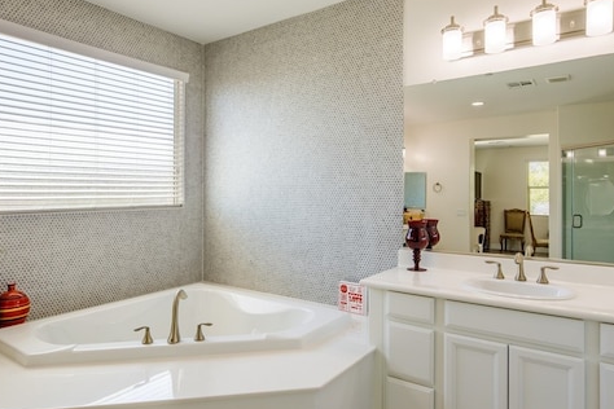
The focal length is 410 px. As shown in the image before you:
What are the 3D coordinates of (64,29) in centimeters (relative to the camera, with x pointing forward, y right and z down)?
(261, -152, -110)

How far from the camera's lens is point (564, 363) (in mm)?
1593

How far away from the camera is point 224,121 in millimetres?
3393

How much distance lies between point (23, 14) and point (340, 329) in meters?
2.59

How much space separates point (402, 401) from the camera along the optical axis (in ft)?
6.60

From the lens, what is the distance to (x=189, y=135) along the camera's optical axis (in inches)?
134

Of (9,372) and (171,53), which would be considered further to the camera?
(171,53)

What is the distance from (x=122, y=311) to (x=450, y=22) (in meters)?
2.68

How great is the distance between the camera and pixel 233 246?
3.33 m

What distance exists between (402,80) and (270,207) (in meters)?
1.31

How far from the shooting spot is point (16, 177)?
243 cm

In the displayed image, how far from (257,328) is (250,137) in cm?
142

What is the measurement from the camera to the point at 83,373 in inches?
71.2

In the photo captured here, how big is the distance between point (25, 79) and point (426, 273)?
8.47ft

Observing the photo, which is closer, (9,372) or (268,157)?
(9,372)

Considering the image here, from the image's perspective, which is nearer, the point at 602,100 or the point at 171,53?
the point at 602,100

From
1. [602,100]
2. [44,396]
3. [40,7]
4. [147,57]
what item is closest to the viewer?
[44,396]

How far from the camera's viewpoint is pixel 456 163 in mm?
2372

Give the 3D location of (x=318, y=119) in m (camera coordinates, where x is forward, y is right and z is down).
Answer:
(2.86, 0.08, -0.59)

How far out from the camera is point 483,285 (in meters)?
2.09

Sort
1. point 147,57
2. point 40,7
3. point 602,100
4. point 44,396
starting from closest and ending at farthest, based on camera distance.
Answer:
point 44,396, point 602,100, point 40,7, point 147,57

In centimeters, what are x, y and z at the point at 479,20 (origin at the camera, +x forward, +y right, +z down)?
(224, 94, -101)

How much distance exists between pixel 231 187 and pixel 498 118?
201 centimetres
